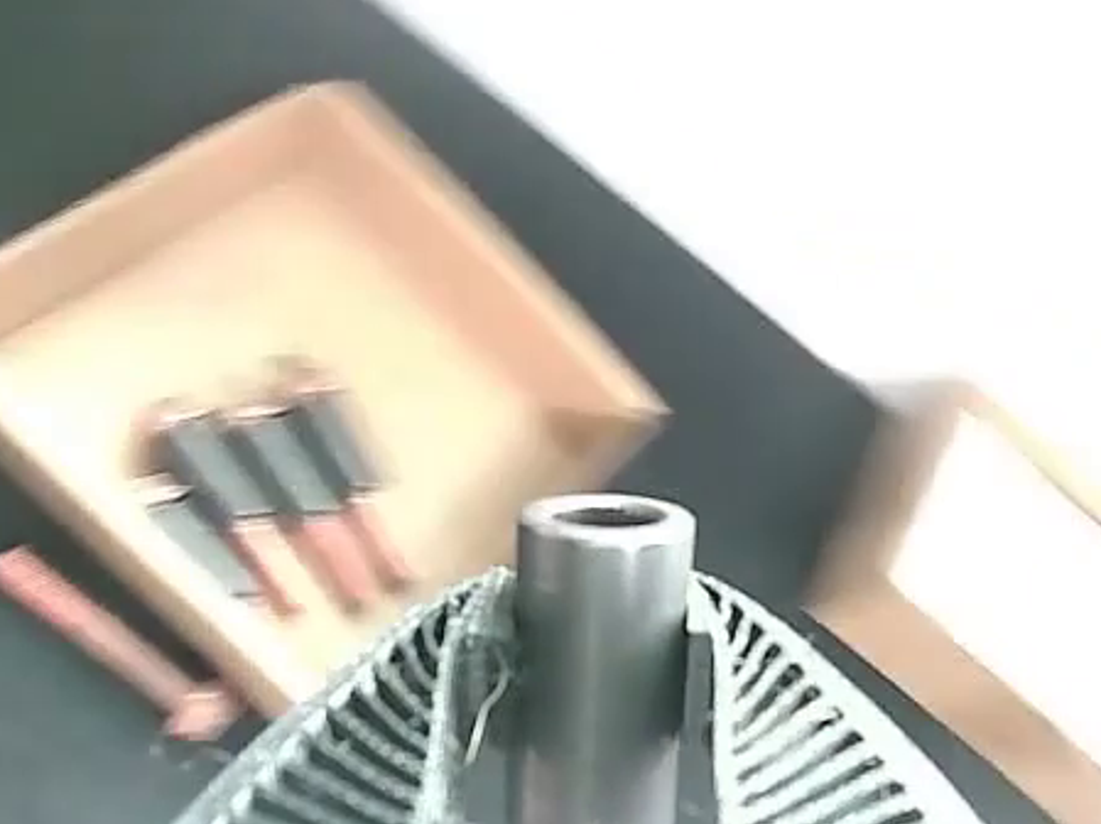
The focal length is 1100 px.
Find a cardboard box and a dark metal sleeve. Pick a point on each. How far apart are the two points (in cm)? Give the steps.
Cardboard box: at (467, 275), depth ≈ 39.4 cm
Dark metal sleeve: at (599, 682), depth ≈ 12.2 cm
Gap in the image plane ≈ 10.8 cm
Depth gap = 39.4 − 12.2 = 27.2 cm
Total distance = √(gap in the image plane² + depth gap²) = √(10.8² + 27.2²) = 29.3 cm
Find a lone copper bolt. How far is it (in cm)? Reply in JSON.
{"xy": [91, 631], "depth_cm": 31.6}
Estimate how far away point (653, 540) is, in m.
0.120
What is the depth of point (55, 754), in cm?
30.6
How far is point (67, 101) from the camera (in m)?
0.376
